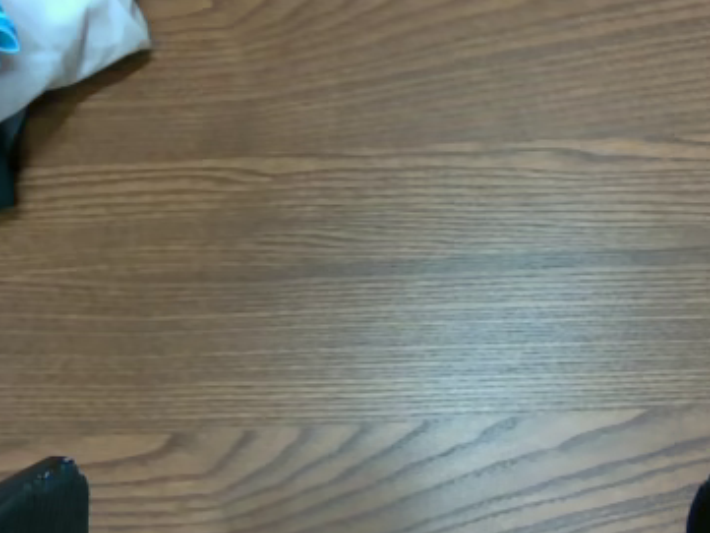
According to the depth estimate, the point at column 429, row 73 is 40.4 centimeters from the camera.
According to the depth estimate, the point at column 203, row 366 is 35.3 centimeters from the camera.
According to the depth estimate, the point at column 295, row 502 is 32.7 centimeters from the camera.
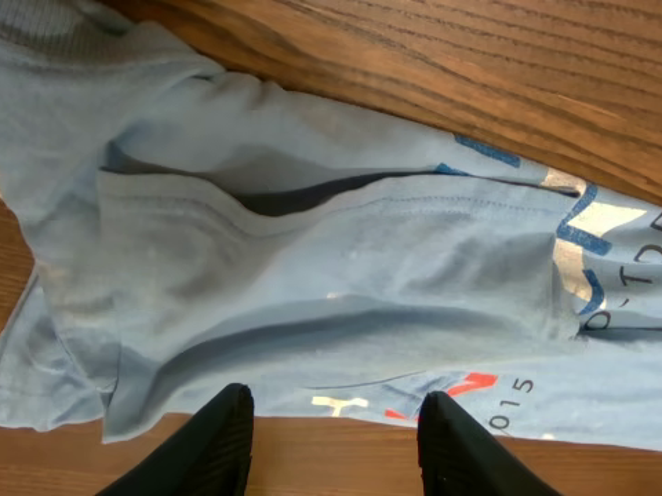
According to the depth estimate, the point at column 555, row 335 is 22.7 centimeters from the camera.
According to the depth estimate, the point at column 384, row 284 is 20.4 centimeters from the camera.
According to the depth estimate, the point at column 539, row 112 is 17.1 centimeters from the camera.
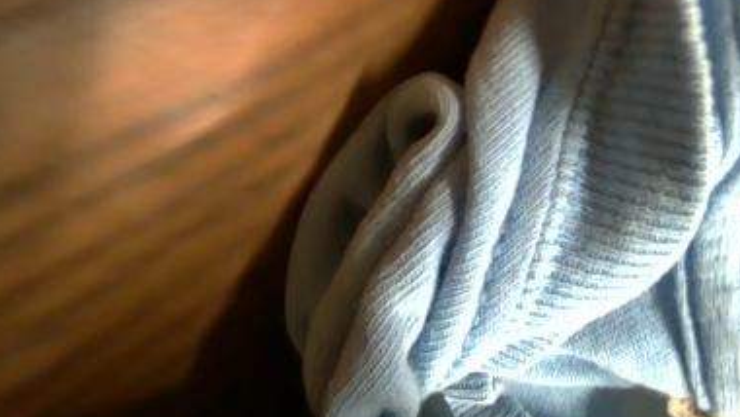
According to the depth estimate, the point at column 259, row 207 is 7.7 centimeters from the camera.
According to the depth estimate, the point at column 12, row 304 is 6.4 centimeters from the camera.
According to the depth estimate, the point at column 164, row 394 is 8.3 centimeters from the camera.
